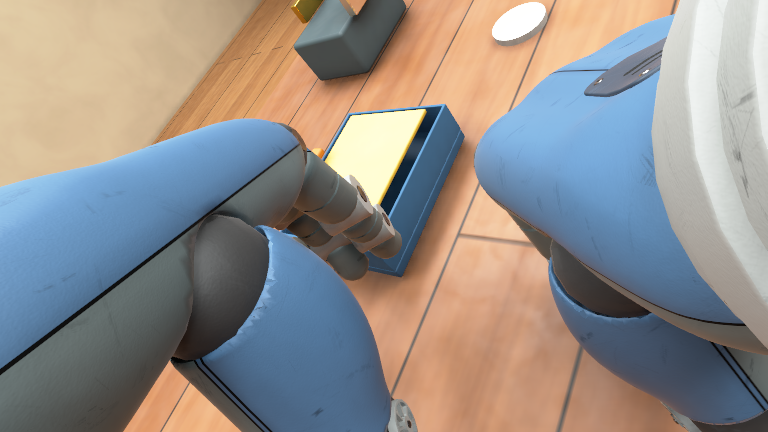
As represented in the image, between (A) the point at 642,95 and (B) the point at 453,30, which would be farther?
(B) the point at 453,30

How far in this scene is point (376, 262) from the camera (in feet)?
1.270

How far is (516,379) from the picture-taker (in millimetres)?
299

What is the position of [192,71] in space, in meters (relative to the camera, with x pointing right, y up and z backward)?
(-1.525, 1.151, -3.629)

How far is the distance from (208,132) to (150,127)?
3752 mm

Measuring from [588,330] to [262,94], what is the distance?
2.906 metres

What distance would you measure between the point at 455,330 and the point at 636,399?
0.125 metres

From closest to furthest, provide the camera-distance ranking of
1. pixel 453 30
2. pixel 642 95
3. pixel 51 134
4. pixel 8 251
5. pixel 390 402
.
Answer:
pixel 8 251 < pixel 642 95 < pixel 390 402 < pixel 453 30 < pixel 51 134

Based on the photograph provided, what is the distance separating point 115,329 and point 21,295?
1.5 centimetres

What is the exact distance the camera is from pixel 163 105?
3.485 metres

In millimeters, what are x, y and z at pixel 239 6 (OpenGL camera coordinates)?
(-1231, 1785, -3883)

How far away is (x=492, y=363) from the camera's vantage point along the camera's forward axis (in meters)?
0.314

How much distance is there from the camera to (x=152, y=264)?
0.302 feet

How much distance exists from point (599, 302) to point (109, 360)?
12.0 cm

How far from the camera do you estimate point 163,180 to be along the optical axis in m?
0.109

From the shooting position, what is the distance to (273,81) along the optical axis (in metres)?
2.839

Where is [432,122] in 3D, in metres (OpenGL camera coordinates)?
(0.048, 0.093, -0.453)

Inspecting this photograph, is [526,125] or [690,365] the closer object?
[690,365]

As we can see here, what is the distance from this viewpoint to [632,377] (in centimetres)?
14.5

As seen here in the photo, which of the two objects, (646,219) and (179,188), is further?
(179,188)

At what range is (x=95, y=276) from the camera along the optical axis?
80 mm

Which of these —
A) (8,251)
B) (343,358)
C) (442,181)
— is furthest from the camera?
(442,181)

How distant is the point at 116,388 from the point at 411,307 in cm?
30.8
